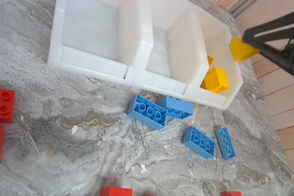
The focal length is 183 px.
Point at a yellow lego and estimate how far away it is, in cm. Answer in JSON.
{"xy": [240, 50], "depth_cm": 30.2}
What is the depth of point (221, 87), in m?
0.37
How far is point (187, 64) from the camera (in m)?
0.35
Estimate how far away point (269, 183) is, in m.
0.46
